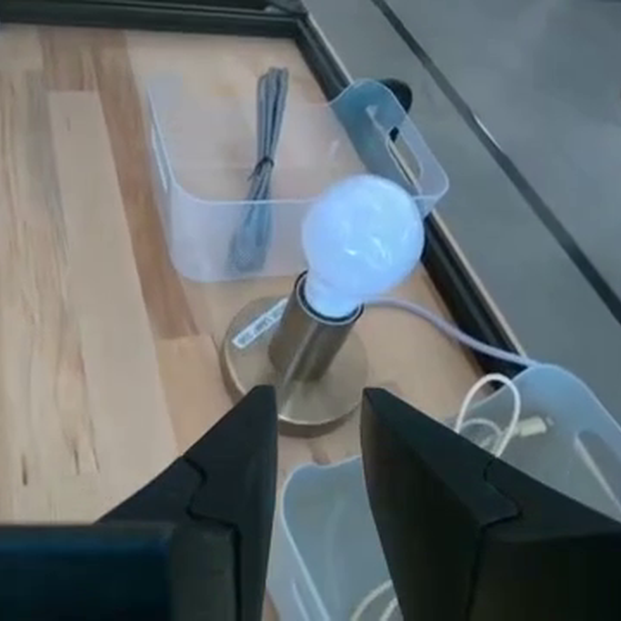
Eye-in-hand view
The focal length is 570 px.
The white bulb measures 5.6 centimeters across.
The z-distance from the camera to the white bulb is 24.8 centimeters.
